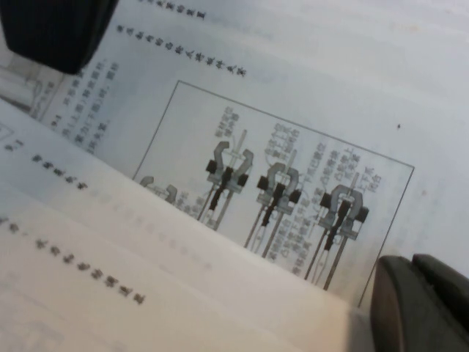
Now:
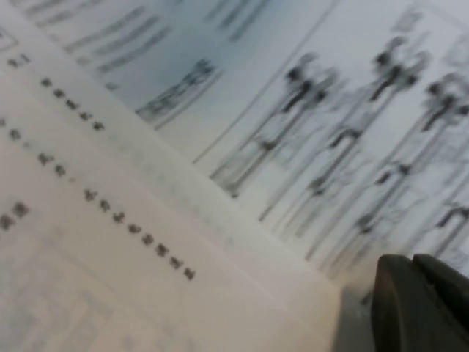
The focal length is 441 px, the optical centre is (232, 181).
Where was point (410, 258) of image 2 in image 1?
on the gripper
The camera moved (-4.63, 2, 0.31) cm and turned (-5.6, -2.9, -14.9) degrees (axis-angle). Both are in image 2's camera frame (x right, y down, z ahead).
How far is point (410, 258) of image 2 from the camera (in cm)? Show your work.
Same point in image 1: it moves with the camera, so can't triangulate
Depth ≈ 11.4 cm
